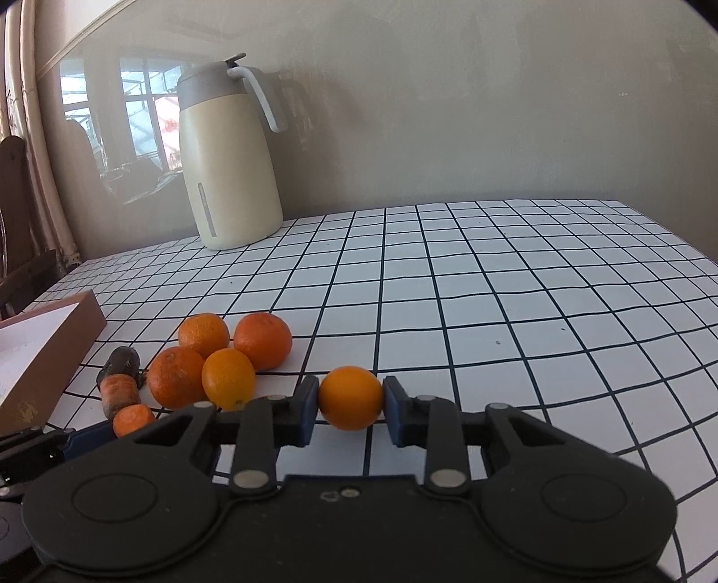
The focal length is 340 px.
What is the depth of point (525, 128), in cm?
42.5
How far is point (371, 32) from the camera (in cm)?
38.4
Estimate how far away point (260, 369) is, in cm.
20.7
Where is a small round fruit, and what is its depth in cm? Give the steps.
Pixel: (350, 393)
Edges: (350, 366), (350, 430)
Size in pixels = 430 − 366 = 64 px
Actual size ≈ 2.6 cm
Depth = focal length × actual size / size in pixels = 340 × 2.6 / 64 = 13.8 cm
